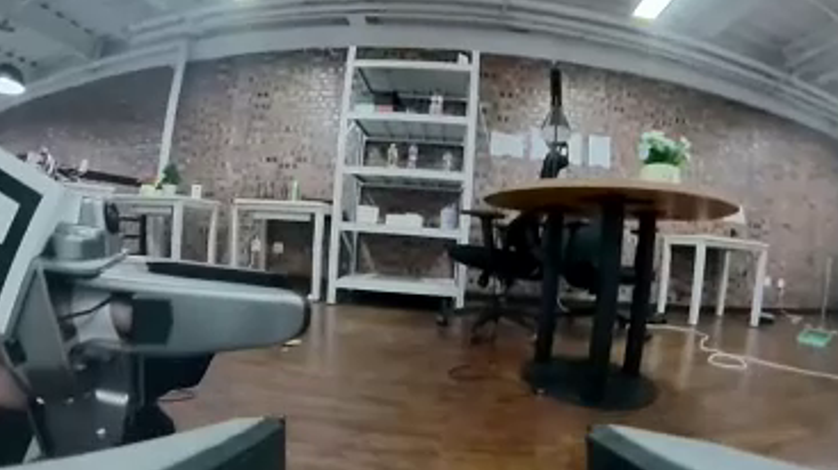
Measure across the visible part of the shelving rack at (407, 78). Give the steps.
Real size ≈ 97.2 cm
Edges: (337, 173), (472, 182)
Apparent size = √((472 − 337)² + (182 − 173)²) = 135 px
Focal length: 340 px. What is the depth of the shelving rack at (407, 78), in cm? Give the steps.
Distance from the camera = focal length × real size / apparent size = 340 × 97.2 / 135 = 244.8 cm
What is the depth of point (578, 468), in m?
0.739
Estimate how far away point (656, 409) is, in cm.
104.5
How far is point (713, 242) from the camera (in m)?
2.444
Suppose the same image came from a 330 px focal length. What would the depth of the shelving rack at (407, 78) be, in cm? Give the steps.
Distance from the camera = focal length × real size / apparent size = 330 × 97.2 / 135 = 237.6 cm
